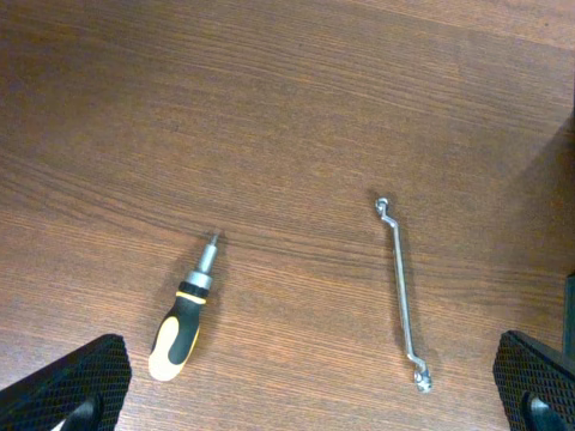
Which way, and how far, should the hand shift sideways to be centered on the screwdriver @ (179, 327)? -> 10.3 centimeters to the left.
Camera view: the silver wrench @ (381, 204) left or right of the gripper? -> Right.
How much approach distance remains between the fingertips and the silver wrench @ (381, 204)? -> Approximately 24.2 centimeters.
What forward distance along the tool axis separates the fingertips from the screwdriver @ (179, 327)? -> Approximately 15.8 centimeters.
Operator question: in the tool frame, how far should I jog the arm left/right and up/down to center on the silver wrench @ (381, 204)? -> 5.9 centimeters to the right; 6.9 centimeters down.
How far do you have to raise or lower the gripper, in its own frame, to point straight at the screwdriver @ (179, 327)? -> 13.5 centimeters down.
